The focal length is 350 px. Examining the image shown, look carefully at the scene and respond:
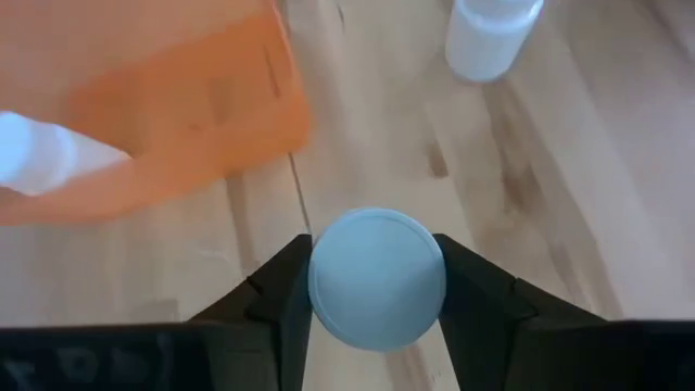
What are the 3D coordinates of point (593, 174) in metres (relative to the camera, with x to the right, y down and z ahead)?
(0.132, -0.011, 0.187)

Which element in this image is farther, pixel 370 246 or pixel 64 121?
pixel 64 121

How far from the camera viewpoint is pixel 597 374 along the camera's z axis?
46 millimetres

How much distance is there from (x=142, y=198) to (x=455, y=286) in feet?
0.64

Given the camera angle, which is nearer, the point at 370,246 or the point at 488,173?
the point at 370,246

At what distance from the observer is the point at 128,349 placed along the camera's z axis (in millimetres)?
33

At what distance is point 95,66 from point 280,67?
0.14 m

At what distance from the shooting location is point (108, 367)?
34 millimetres

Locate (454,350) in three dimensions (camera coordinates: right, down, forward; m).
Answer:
(0.027, 0.039, 0.088)

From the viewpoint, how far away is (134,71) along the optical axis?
249 mm

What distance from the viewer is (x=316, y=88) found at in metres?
0.22

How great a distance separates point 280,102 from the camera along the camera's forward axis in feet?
0.51

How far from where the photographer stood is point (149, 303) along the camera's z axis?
8.33 inches

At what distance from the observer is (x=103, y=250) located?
224 mm

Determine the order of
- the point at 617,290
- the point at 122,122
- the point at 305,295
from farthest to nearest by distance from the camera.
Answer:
the point at 122,122, the point at 617,290, the point at 305,295

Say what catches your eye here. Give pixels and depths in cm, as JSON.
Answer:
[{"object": "pill bottle", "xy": [378, 278], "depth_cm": 8.4}]

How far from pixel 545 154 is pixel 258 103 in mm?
173

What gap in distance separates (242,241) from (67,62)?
0.654 ft
